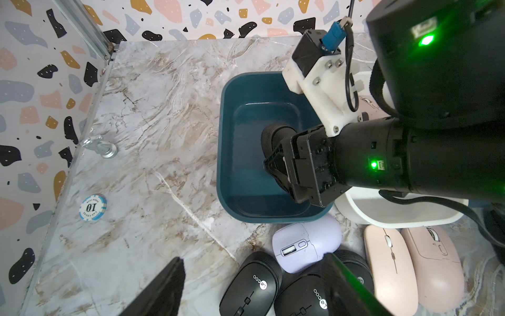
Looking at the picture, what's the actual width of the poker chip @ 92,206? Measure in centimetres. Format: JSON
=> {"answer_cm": 4.5}
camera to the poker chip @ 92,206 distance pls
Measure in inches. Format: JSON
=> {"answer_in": 11.7}
